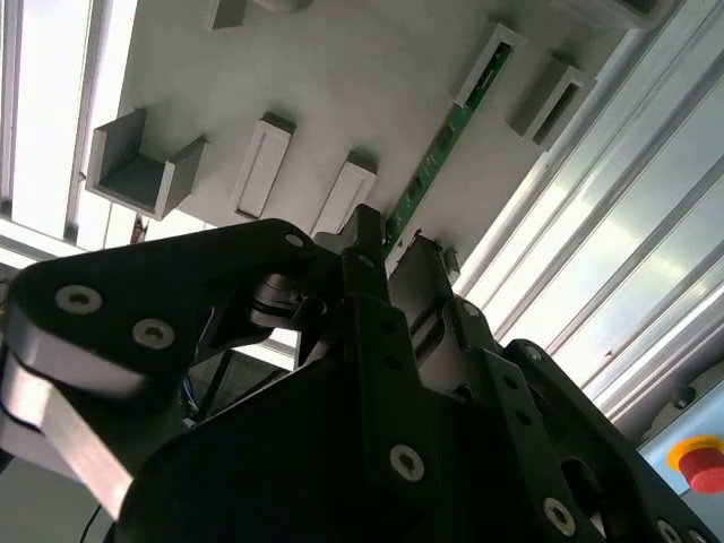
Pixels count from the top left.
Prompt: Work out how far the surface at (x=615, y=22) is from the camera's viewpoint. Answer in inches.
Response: around 7.1 inches

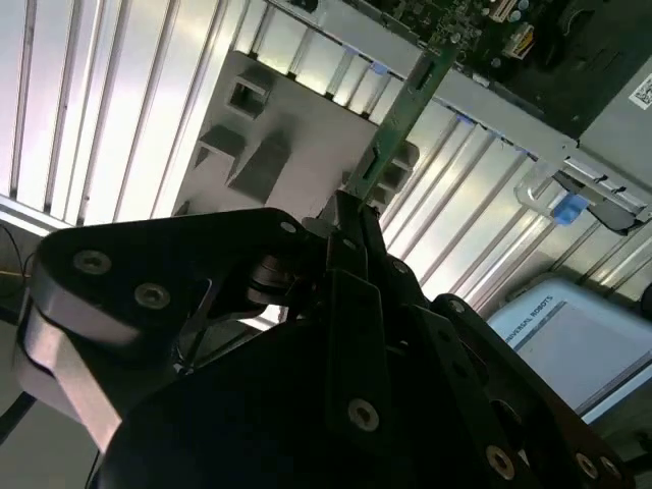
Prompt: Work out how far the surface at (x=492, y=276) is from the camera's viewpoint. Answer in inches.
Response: around 18.8 inches

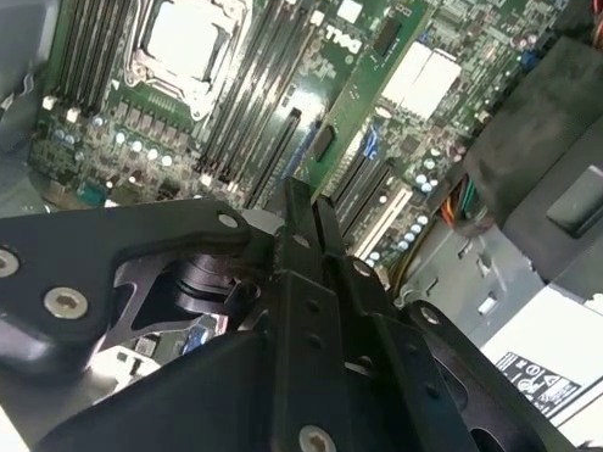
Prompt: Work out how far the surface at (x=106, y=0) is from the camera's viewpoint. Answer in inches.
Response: around 13.0 inches

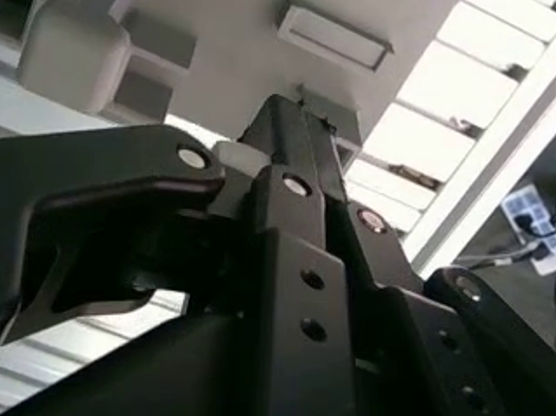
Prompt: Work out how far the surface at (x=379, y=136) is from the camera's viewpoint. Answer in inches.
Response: around 15.4 inches

